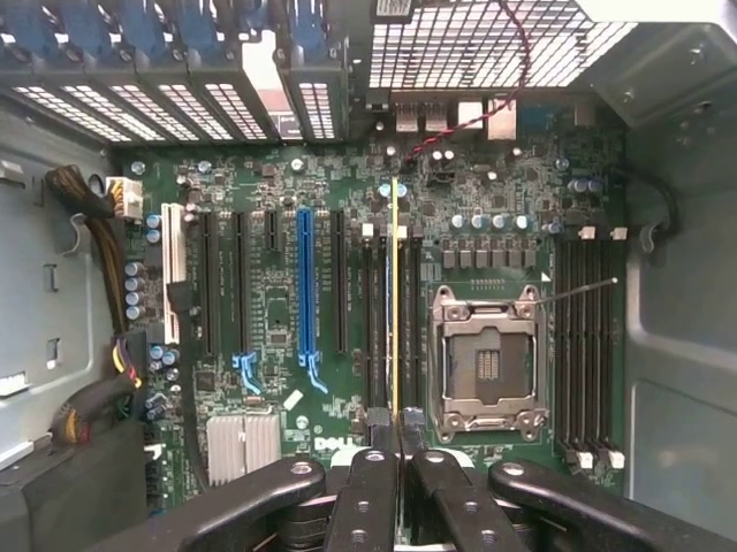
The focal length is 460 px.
The distance from the camera to the spot at [301, 376] is 29 centimeters.
The spot at [661, 171] lies at roughly 26 centimeters from the camera.
Along the camera's viewing axis, the spot at [650, 275] is 28 centimeters out.
The spot at [644, 363] and the spot at [719, 61] differ in depth, and the closer of them is the spot at [719, 61].
From the viewpoint of this photo, the spot at [297, 130] is 26 centimeters away.
The camera is separated from the spot at [271, 454] by 29 centimeters.
A string stretched from the spot at [301, 376] to the spot at [297, 130] would measure 15 centimeters.
